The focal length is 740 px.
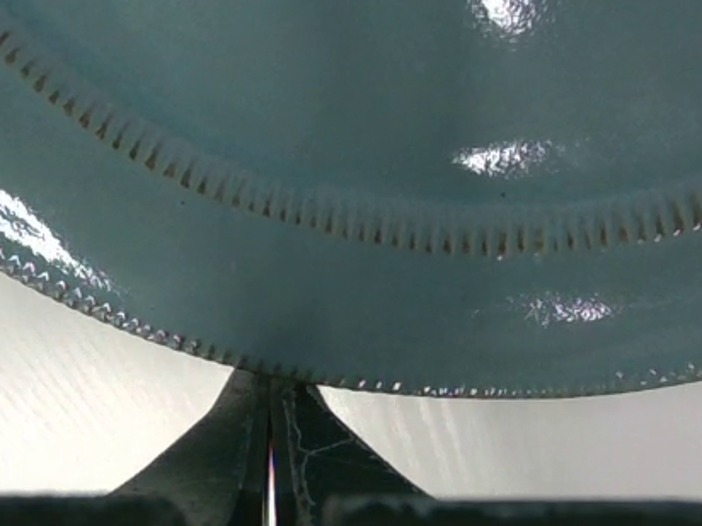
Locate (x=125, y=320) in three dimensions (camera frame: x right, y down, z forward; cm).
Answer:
(-3.7, 0.9, 11.7)

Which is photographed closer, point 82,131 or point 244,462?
point 244,462

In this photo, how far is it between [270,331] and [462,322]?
0.031 meters

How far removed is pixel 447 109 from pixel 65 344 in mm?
90

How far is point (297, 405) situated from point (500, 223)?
0.140 ft

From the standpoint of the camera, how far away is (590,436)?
0.164 metres

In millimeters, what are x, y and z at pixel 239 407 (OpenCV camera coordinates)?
(-17, 21, 106)

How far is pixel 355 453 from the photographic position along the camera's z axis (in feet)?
0.298

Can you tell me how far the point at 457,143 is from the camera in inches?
4.46

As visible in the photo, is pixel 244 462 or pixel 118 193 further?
pixel 118 193

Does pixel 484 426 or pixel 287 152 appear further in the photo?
pixel 484 426

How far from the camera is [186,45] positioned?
10.4 cm

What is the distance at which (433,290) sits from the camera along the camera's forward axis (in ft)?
0.394

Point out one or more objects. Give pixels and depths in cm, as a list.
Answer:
- shiny teal round plate (324, 74): 10.7 cm

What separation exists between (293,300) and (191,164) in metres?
0.027

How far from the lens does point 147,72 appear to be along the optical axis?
10.6 cm

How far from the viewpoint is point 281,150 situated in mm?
113

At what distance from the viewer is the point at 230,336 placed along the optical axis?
120 millimetres
